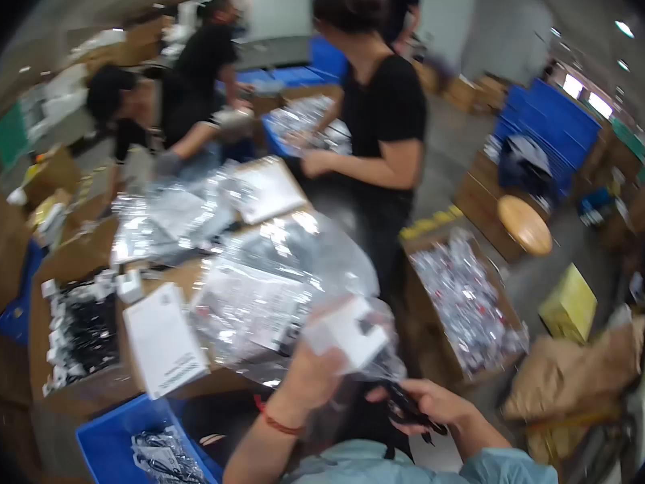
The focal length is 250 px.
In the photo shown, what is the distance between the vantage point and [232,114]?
113.0 cm

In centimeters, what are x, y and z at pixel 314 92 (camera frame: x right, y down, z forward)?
(-5.3, -93.0, 134.0)

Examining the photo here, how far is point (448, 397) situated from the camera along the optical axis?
225 mm

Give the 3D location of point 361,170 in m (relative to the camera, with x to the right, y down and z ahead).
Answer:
(0.091, -0.171, 0.567)

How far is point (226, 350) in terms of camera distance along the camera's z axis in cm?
38.7

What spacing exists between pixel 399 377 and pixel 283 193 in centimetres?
51.8

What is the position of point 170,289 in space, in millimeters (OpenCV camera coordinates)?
(-314, 97, 435)

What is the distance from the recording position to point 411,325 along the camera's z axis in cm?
75.1

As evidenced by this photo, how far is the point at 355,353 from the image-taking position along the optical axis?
0.196 metres

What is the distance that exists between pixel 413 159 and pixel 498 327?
632 mm

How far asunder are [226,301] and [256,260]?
112mm

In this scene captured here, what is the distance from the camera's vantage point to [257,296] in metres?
0.446

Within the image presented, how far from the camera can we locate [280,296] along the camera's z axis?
1.462ft

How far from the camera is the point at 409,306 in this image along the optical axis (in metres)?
0.763

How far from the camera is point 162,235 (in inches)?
20.85
